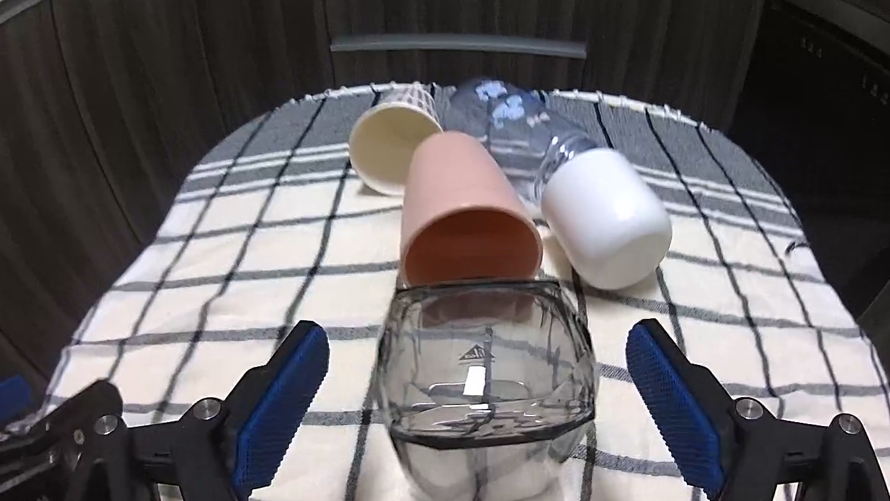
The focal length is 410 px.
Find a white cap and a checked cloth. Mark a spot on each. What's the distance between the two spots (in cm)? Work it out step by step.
White cap: pixel (611, 225), depth ≈ 21.1 cm
Checked cloth: pixel (272, 234), depth ≈ 27.2 cm
Gap across the image ≈ 22.3 cm
Depth gap = 27.2 - 21.1 = 6.1 cm
Straight-line distance = sqrt(gap across the image^2 + depth gap^2) = sqrt(22.3^2 + 6.1^2) = 23.1 cm
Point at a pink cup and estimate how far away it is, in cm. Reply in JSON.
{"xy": [465, 222], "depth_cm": 20.9}
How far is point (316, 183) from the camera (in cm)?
32.0
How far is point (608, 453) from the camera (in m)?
0.16
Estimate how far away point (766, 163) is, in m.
0.73
